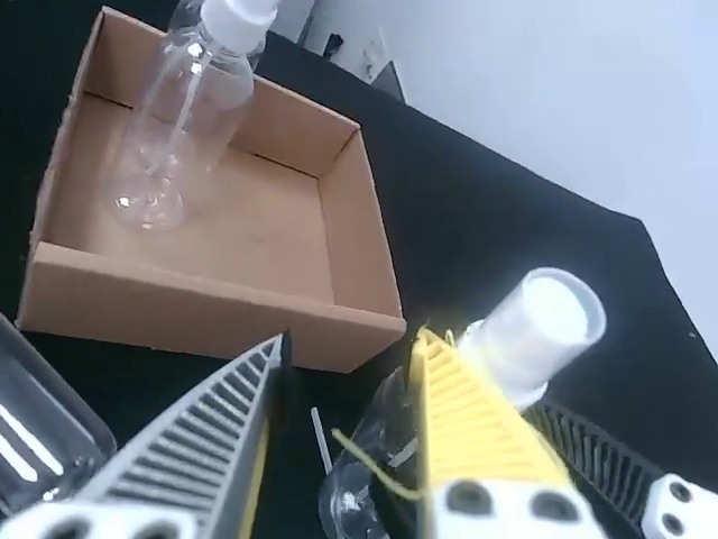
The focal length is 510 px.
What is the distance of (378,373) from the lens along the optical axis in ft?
0.976

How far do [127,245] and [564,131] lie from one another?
69.8 centimetres

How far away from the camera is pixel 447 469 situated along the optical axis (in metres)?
0.086

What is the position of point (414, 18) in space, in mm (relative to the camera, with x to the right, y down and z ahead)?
(140, -504, 1044)

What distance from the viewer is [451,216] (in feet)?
1.485

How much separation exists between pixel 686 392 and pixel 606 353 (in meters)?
0.126

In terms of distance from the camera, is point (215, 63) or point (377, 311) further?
point (377, 311)

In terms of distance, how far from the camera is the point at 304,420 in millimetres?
252

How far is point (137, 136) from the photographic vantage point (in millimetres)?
265

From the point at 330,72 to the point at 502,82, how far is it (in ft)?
1.600

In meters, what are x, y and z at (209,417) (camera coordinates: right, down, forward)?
(-0.026, 0.028, 0.095)

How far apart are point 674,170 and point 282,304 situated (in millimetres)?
627

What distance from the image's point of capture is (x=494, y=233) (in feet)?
1.576

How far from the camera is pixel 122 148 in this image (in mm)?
278

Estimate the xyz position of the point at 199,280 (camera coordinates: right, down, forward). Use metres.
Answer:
(-0.058, 0.006, 0.200)

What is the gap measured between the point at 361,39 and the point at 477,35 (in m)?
0.367

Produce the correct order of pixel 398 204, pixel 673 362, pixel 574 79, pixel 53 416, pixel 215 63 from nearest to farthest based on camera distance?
pixel 53 416 < pixel 215 63 < pixel 398 204 < pixel 673 362 < pixel 574 79

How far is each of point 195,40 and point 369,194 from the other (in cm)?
13.5

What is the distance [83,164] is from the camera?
0.866 ft

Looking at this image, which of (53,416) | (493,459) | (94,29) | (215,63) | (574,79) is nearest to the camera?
(493,459)

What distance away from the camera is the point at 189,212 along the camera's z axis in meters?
0.283

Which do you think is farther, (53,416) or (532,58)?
(532,58)

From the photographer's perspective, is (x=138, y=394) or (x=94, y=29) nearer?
(x=138, y=394)
